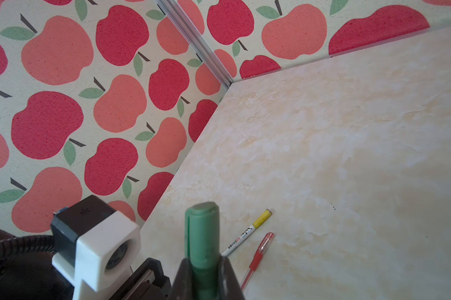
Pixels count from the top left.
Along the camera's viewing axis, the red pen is 35.5 cm out.
